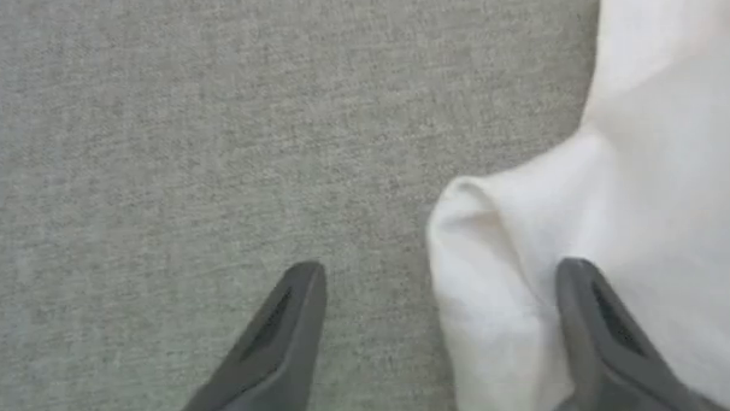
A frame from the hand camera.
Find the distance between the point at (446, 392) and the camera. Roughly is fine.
4 in
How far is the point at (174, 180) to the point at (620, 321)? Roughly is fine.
4 in
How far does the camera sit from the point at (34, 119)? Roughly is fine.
6 in
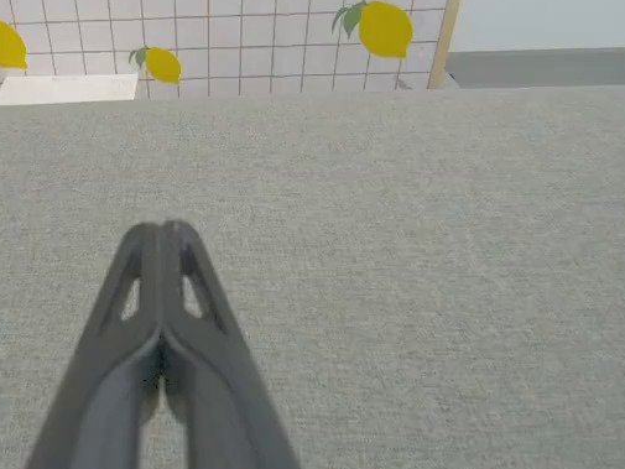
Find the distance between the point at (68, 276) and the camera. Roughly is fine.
11 in
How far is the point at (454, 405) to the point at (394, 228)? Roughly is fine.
4 in
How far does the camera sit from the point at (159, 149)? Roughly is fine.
15 in
